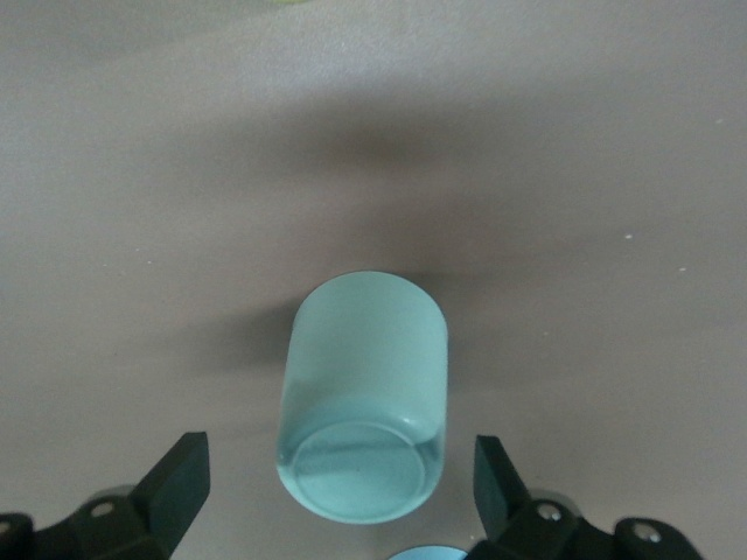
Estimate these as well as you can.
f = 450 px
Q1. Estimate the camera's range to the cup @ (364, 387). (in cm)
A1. The camera is 14 cm from the cup @ (364, 387).

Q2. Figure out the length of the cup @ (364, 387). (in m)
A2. 0.10 m or so.

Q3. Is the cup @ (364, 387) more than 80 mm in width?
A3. no

